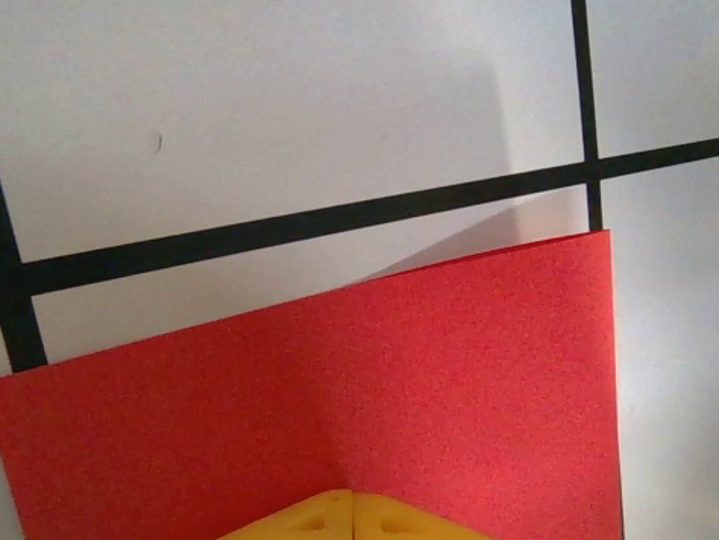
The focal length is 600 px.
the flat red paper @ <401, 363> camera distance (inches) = 4
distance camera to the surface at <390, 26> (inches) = 4
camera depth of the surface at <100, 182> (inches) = 3
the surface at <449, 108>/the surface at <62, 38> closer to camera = surface at <62, 38>
